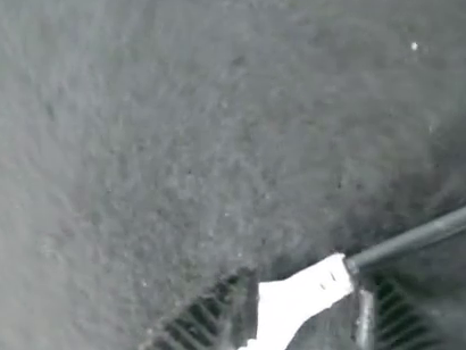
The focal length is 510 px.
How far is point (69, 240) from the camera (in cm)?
13.4
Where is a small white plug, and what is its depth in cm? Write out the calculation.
Pixel: (290, 322)
Edges: (258, 286), (298, 330)
Apparent size = sqrt((298 - 258)**2 + (330 - 286)**2) = 59 px
Actual size ~ 1.3 cm
Distance = focal length * actual size / apparent size = 510 * 1.3 / 59 = 11.2 cm
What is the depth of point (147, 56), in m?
0.109
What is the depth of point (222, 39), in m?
0.102
